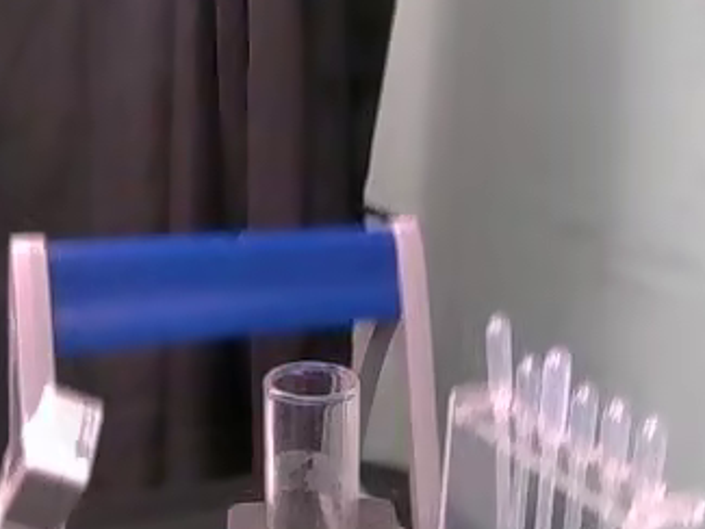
From the surface at (428, 128) to the surface at (463, 248) it is 184 millimeters.
By my estimate, the surface at (428, 128) is 1214 millimeters from the camera.
The surface at (161, 83) lies at roughly 1019 millimeters from the camera.
In this photo, of the surface at (617, 87) and the surface at (463, 248), the more distant one is the surface at (463, 248).
Looking through the camera, the surface at (126, 66) is about 1042 millimeters away.
The camera sees the surface at (513, 222) at a depth of 1062 millimeters.
From the lens, the surface at (359, 16) is about 1109 millimeters away.
